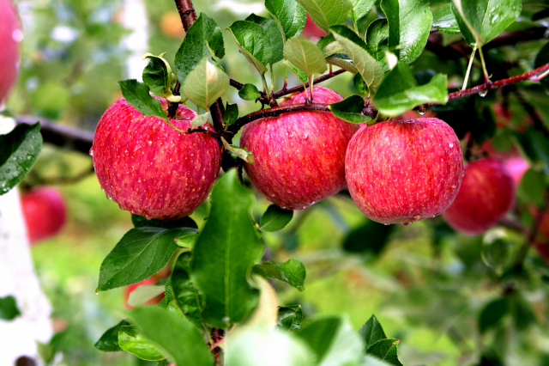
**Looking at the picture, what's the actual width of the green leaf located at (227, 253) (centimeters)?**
4.1 cm

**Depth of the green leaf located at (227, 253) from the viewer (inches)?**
17.4 in

